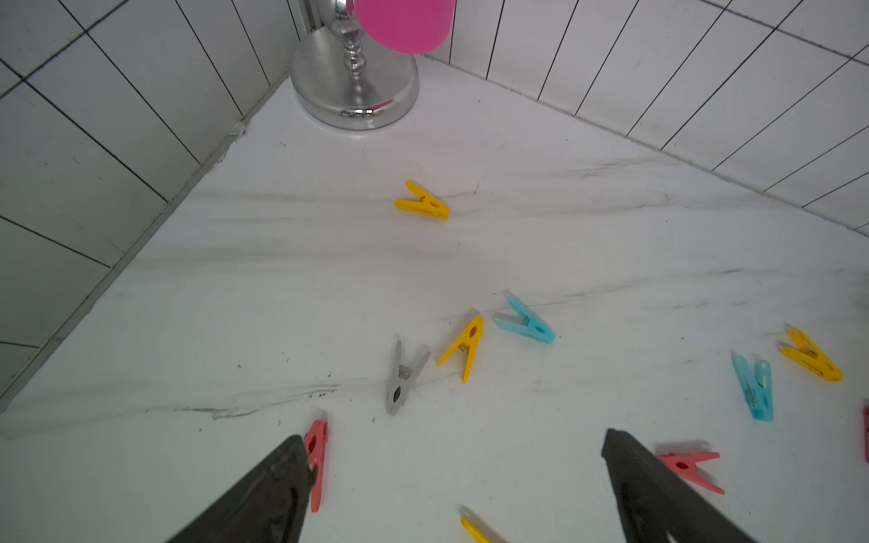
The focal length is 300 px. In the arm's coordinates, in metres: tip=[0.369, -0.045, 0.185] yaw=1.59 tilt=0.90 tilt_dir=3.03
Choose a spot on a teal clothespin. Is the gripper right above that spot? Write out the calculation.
Teal clothespin: pixel (527, 327)
Where the gripper would land: (414, 427)
Error right in the picture ≈ 0.102 m
Error up in the picture ≈ 0.078 m
Picture right, in the arm's axes = (cos(yaw), sin(yaw)) = (cos(1.59), sin(1.59)) = (-0.019, 1.000)
Picture up, in the arm's axes = (-sin(yaw), cos(yaw)) = (-1.000, -0.019)
Move = error right × picture right + error up × picture up = 0.102 × (-0.019, 1.000) + 0.078 × (-1.000, -0.019) = (-0.080, 0.101) m
Target = tip + move = (0.369, -0.045) + (-0.080, 0.101) = (0.289, 0.056) m
Distance to move = √((-0.080)² + 0.101²) = 0.129 m
Lined up (within 0.02 m)? 0.129 ≥ 0.02, so no
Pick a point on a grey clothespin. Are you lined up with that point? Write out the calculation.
Grey clothespin: pixel (402, 378)
Where the gripper would land: (414, 427)
Error right in the picture ≈ -0.012 m
Error up in the picture ≈ 0.034 m
Picture right, in the arm's axes = (cos(yaw), sin(yaw)) = (cos(1.59), sin(1.59)) = (-0.019, 1.000)
Picture up, in the arm's axes = (-sin(yaw), cos(yaw)) = (-1.000, -0.019)
Move = error right × picture right + error up × picture up = -0.012 × (-0.019, 1.000) + 0.034 × (-1.000, -0.019) = (-0.034, -0.013) m
Target = tip + move = (0.369, -0.045) + (-0.034, -0.013) = (0.335, -0.058) m
Distance to move = √((-0.034)² + (-0.013)²) = 0.036 m
Lined up (within 0.02 m)? 0.036 ≥ 0.02, so no
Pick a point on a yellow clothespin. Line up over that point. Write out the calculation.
Yellow clothespin: pixel (465, 344)
Where the gripper would land: (414, 427)
Error right in the picture ≈ 0.042 m
Error up in the picture ≈ 0.062 m
Picture right, in the arm's axes = (cos(yaw), sin(yaw)) = (cos(1.59), sin(1.59)) = (-0.019, 1.000)
Picture up, in the arm's axes = (-sin(yaw), cos(yaw)) = (-1.000, -0.019)
Move = error right × picture right + error up × picture up = 0.042 × (-0.019, 1.000) + 0.062 × (-1.000, -0.019) = (-0.063, 0.041) m
Target = tip + move = (0.369, -0.045) + (-0.063, 0.041) = (0.306, -0.004) m
Distance to move = √((-0.063)² + 0.041²) = 0.075 m
Lined up already (within 0.02 m)? 0.075 ≥ 0.02, so no
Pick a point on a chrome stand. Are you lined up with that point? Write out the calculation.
Chrome stand: pixel (355, 89)
Where the gripper would land: (414, 427)
Error right in the picture ≈ -0.083 m
Error up in the picture ≈ 0.333 m
Picture right, in the arm's axes = (cos(yaw), sin(yaw)) = (cos(1.59), sin(1.59)) = (-0.019, 1.000)
Picture up, in the arm's axes = (-sin(yaw), cos(yaw)) = (-1.000, -0.019)
Move = error right × picture right + error up × picture up = -0.083 × (-0.019, 1.000) + 0.333 × (-1.000, -0.019) = (-0.331, -0.089) m
Target = tip + move = (0.369, -0.045) + (-0.331, -0.089) = (0.038, -0.134) m
Distance to move = √((-0.331)² + (-0.089)²) = 0.343 m
Lined up (within 0.02 m)? 0.343 ≥ 0.02, so no
